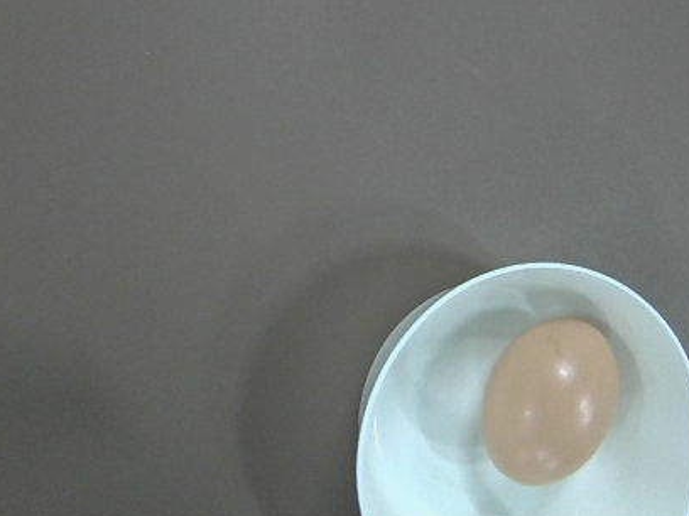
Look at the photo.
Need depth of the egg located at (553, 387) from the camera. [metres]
0.261m
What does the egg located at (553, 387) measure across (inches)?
1.8in
